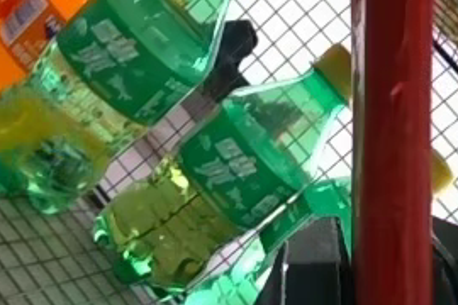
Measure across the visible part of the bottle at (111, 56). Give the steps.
Actual size ≈ 5.7 cm
Endpoints: (73, 18), (166, 111)
Size in the image = √((166 - 73)² + (111 - 18)²) = 132 px
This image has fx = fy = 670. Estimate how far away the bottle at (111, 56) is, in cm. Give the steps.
Depth = focal length × actual size / size in the image = 670 × 5.7 / 132 = 28.9 cm
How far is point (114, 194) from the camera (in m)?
0.38
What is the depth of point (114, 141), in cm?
30.6
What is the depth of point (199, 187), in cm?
32.0
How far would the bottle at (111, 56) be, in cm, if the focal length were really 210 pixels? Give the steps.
Depth = focal length × actual size / size in the image = 210 × 5.7 / 132 = 9.1 cm
